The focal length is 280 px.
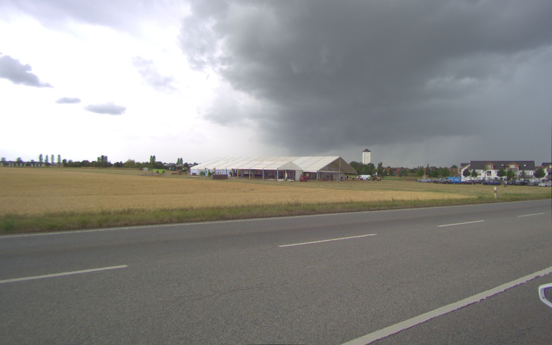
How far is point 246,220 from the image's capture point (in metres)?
9.39

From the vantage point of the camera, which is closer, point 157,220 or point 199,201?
point 157,220

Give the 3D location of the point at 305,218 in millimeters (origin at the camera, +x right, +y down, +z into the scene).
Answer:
(948, 1480, 9967)

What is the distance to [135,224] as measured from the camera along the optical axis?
329 inches

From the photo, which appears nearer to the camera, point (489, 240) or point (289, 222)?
point (489, 240)

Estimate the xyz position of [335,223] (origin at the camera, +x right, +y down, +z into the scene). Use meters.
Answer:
(1.79, 1.46, 8.79)

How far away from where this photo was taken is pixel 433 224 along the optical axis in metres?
8.83

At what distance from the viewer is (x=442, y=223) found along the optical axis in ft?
30.0

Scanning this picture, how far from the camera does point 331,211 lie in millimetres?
11813

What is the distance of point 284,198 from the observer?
53.4 feet

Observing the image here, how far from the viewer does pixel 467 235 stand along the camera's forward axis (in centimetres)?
723

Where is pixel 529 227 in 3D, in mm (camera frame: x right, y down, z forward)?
(7603, 1541, 8553)

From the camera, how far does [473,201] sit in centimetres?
1784

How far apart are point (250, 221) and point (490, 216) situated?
923 centimetres

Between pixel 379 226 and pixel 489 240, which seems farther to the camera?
pixel 379 226

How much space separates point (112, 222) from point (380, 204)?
1166 centimetres

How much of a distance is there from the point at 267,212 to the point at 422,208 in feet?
25.2

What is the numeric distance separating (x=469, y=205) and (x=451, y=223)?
753 centimetres

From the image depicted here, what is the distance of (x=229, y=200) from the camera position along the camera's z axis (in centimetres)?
1468

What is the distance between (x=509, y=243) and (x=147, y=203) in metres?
12.8

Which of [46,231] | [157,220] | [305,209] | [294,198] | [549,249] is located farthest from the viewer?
[294,198]

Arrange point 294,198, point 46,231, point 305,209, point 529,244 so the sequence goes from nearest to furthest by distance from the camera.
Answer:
point 529,244 → point 46,231 → point 305,209 → point 294,198

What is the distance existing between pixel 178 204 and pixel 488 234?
11.5 meters
